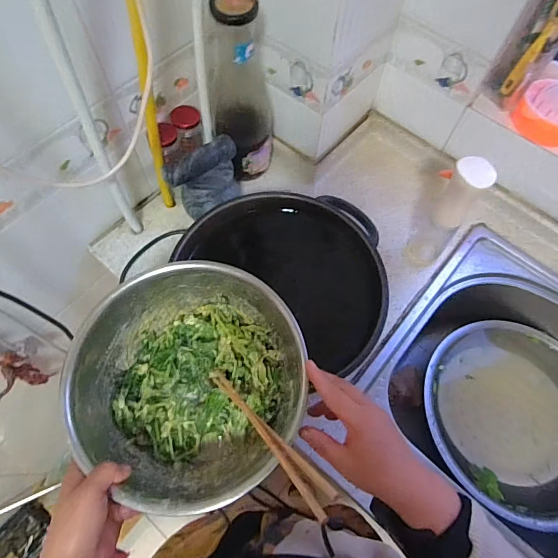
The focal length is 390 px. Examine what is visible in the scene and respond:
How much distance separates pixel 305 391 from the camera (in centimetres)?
40.6

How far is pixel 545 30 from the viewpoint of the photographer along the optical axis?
56.9 centimetres

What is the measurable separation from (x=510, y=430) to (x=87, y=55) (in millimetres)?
899

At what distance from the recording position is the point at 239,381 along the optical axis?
46.6cm

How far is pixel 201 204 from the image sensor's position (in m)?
0.656

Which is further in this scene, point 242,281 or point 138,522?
point 138,522

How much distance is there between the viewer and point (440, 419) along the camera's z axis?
719 millimetres

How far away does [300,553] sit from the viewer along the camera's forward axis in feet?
1.266

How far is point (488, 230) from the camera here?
732mm

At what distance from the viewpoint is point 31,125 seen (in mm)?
493

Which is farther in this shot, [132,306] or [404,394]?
[404,394]

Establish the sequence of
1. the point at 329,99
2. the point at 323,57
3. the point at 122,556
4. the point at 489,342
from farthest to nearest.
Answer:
the point at 122,556 → the point at 489,342 → the point at 329,99 → the point at 323,57

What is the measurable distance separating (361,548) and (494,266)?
51.9 centimetres

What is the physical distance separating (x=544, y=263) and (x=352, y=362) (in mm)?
460

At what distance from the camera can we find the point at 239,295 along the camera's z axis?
49.5 cm

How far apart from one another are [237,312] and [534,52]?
594mm

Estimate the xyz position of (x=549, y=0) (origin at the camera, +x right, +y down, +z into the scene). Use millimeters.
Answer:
(381, -392, 550)

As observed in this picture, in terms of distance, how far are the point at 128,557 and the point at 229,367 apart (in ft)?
3.145

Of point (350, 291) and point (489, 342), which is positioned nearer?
point (350, 291)

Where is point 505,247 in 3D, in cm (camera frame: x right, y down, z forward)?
(41.8, -5.9, 72.3)

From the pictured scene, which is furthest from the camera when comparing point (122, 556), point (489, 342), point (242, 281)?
point (122, 556)

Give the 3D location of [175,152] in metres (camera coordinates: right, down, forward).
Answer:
(-0.175, -0.215, 0.666)

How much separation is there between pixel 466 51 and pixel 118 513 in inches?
30.51
